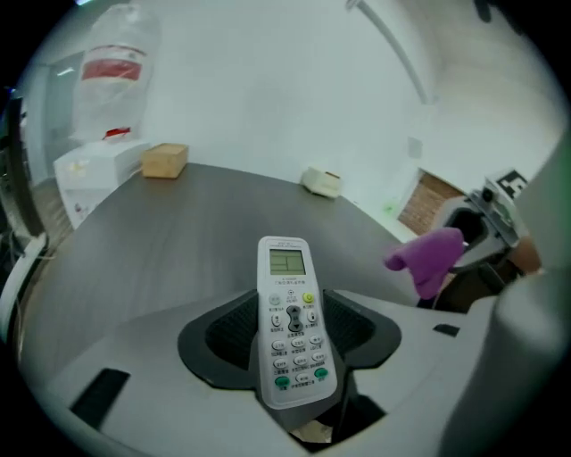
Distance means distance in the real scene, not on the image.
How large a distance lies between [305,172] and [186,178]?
0.618m

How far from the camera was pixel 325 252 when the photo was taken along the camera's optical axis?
30.5cm

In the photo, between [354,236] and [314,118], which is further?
[314,118]

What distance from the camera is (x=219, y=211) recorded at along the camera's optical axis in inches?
11.57

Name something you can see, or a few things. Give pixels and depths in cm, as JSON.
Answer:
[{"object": "remote control", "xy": [287, 295], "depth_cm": 10.3}]

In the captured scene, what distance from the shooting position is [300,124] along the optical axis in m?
0.601

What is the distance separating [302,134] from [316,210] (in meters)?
0.448

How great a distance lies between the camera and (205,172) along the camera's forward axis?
469mm

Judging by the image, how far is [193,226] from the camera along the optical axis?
0.733ft

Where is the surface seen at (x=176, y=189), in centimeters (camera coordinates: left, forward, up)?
(30.4, 30.0, 10.0)

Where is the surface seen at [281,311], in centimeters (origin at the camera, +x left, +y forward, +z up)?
(0.5, 9.6, -6.9)

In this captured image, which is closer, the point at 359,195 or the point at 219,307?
the point at 219,307

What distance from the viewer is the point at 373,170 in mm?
998

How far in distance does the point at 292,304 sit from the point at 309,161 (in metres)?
0.805

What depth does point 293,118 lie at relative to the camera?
0.570 m

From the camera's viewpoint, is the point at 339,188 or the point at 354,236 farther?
the point at 339,188

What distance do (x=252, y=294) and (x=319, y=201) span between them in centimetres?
61.5

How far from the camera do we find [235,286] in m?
0.165
